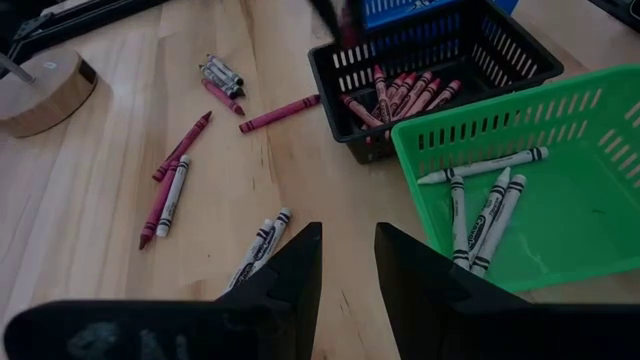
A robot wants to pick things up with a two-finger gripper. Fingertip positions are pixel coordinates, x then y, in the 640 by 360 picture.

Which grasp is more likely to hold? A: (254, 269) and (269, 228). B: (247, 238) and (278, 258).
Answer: B

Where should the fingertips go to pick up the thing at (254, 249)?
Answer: [[243, 223], [287, 264]]

